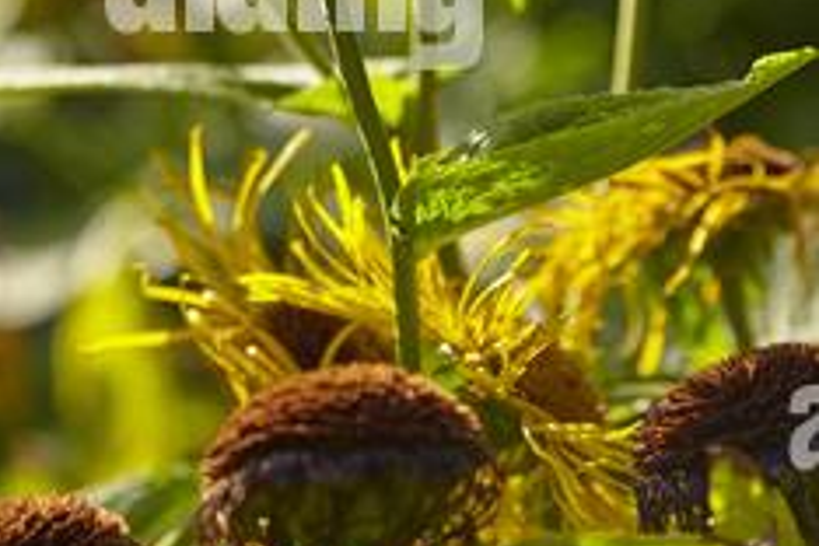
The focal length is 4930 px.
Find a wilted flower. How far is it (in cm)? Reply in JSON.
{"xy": [355, 323], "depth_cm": 60.5}
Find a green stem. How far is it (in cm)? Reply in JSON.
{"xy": [369, 134], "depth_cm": 57.0}
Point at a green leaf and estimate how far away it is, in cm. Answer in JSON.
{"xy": [92, 85], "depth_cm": 67.8}
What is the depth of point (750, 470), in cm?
55.9
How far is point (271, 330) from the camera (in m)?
0.62
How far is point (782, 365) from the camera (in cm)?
56.6
